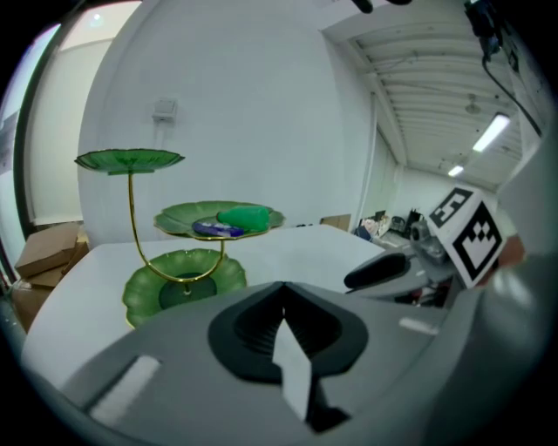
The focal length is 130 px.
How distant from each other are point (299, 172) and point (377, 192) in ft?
9.32

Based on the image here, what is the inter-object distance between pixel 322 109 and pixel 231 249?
1.05m

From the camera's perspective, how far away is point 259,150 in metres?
0.61

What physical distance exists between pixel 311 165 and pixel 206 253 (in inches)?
31.93

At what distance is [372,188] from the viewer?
232.4 cm

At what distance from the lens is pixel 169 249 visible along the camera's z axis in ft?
1.15

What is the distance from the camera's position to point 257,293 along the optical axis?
0.273ft

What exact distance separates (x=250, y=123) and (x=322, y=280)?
2.307 feet

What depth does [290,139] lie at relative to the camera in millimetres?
691

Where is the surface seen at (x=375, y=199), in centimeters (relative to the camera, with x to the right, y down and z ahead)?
(217.2, -44.5, 262.0)

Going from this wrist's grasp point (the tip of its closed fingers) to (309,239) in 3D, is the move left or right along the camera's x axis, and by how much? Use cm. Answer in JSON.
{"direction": "right", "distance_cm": 12.5}

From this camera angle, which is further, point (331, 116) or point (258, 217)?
point (331, 116)

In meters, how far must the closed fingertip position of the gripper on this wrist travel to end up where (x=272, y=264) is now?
0.28

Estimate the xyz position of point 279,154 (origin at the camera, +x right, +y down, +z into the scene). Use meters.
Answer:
(-0.005, -0.356, 0.680)

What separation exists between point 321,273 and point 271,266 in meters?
0.15

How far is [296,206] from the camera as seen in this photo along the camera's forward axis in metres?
0.87

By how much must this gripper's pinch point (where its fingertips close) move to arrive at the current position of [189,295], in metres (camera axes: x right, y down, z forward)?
(-0.190, 0.100, 0.101)

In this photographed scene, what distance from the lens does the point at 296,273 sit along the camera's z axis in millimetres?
348

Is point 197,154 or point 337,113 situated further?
point 337,113

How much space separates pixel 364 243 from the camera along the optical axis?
58.7 cm

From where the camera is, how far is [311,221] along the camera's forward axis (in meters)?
1.02

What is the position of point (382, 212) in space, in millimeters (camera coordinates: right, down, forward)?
(3022, -214, 3337)

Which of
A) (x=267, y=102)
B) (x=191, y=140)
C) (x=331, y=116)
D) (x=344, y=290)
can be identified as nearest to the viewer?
(x=344, y=290)

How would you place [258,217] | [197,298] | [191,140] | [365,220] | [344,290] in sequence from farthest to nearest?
[365,220] > [191,140] > [344,290] > [197,298] > [258,217]

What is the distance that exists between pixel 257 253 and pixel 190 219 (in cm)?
26.1

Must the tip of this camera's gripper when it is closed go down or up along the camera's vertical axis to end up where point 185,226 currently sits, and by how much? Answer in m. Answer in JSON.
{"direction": "up", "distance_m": 0.042}

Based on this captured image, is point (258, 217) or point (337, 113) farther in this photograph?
point (337, 113)
